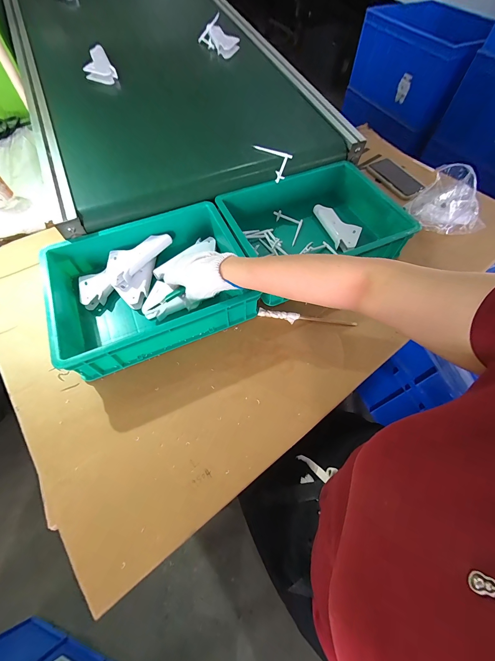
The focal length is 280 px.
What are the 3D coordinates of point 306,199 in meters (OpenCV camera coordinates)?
(0.138, -0.306, 0.646)

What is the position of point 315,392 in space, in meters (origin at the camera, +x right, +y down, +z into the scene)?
(0.112, 0.102, 0.456)

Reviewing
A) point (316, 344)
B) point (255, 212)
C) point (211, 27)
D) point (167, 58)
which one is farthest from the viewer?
point (167, 58)

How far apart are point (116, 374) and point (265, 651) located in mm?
997

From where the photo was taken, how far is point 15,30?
750 millimetres

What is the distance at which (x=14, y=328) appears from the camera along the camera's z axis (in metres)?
0.515

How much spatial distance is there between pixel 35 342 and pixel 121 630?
96.8 cm

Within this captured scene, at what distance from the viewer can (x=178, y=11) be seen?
935 mm

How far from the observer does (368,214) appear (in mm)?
640

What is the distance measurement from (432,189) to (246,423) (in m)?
0.646

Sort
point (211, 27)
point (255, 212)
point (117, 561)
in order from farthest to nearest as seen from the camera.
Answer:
1. point (211, 27)
2. point (255, 212)
3. point (117, 561)

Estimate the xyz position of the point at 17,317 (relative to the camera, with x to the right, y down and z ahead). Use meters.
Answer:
(-0.440, -0.024, 0.527)

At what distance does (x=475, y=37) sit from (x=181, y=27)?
144.4cm

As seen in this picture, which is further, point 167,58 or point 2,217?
point 167,58

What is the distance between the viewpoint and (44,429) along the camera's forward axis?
0.422 m

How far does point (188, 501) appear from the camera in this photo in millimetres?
385

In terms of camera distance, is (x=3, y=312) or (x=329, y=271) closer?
(x=329, y=271)

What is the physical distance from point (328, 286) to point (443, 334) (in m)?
0.137

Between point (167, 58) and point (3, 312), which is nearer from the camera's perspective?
point (3, 312)

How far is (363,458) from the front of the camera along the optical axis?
0.901 ft

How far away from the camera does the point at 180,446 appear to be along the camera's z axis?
16.55 inches

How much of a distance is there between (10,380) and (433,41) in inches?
88.30

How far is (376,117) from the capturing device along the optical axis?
5.995 feet
